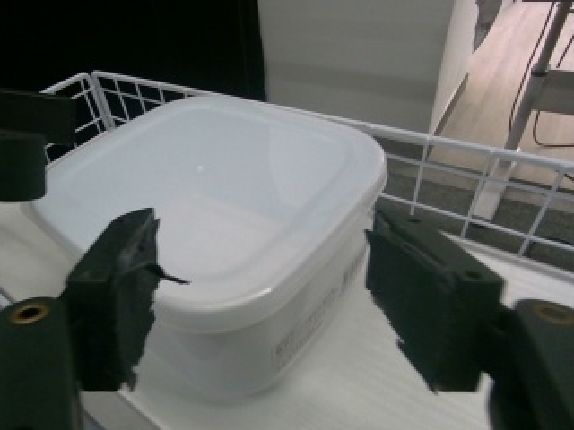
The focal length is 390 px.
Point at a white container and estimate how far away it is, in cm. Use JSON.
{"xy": [259, 180], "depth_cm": 14.9}
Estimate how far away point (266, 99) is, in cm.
196.3
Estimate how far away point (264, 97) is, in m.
1.96
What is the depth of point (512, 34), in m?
2.40
